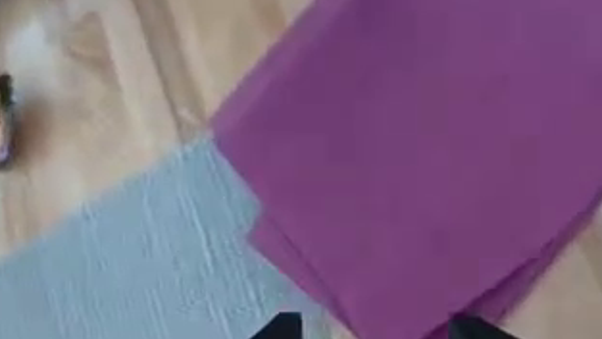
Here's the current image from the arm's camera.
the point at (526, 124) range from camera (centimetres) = 22.5
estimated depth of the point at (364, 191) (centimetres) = 25.2
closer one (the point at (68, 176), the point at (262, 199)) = point at (262, 199)
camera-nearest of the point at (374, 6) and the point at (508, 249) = point at (508, 249)
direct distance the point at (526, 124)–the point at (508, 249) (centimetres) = 4.6
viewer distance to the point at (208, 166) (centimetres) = 29.8
